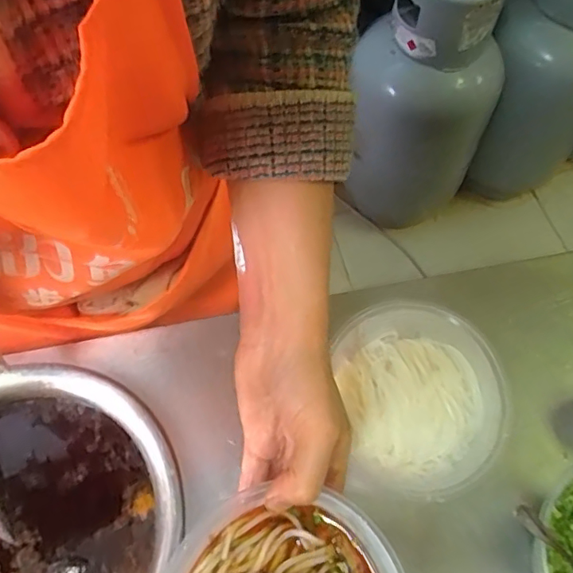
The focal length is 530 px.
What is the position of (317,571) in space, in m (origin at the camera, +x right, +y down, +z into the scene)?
(0.019, 0.158, 0.317)

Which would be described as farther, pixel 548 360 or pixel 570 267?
pixel 570 267

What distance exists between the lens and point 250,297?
1.113 feet

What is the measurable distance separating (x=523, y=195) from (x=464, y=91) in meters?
0.587

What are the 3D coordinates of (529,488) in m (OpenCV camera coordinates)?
(0.201, 0.164, 0.442)

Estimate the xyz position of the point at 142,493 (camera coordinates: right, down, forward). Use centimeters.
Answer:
(-11.8, 16.8, 47.5)

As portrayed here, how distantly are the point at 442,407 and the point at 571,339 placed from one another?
0.582 ft

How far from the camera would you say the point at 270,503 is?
0.312 metres

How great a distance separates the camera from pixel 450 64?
96.3 cm

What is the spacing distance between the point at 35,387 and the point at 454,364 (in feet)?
1.160

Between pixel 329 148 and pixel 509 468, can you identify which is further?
pixel 509 468

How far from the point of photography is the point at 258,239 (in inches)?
13.20

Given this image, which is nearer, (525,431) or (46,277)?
(46,277)

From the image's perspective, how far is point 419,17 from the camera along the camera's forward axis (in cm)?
91.3

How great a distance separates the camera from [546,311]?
0.497 metres

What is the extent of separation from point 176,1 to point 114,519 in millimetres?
406

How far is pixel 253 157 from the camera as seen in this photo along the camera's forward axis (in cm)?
32.0

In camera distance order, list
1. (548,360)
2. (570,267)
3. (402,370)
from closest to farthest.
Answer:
(402,370)
(548,360)
(570,267)

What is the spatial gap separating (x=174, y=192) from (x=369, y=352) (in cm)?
20.2

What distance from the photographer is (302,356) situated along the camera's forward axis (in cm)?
32.2

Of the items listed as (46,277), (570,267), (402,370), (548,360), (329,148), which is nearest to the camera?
(329,148)

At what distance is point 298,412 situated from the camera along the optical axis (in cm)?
31.3

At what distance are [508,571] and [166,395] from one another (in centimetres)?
30.9
